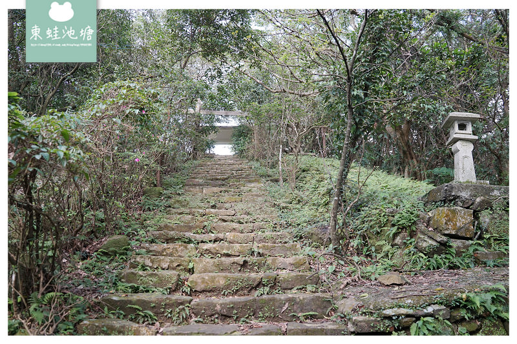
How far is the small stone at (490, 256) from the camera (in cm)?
370.7
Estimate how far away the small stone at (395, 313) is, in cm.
274.0
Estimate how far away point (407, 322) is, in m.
2.719
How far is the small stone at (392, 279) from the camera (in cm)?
339.4
